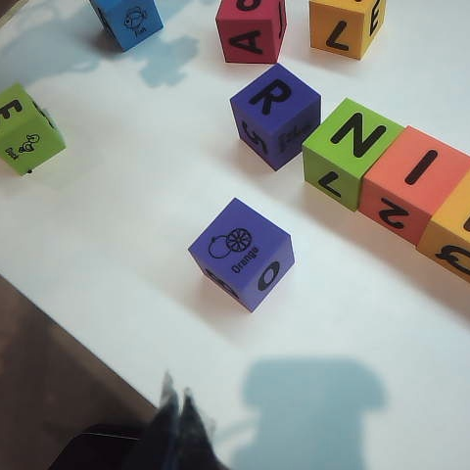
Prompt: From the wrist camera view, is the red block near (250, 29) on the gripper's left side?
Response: No.

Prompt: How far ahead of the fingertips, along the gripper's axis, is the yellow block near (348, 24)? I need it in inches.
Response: 14 inches.

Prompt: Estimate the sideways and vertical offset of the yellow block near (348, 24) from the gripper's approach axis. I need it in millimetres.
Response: Right by 111 millimetres and up by 33 millimetres.

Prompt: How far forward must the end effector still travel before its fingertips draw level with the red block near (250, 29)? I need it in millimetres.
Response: 376 millimetres.

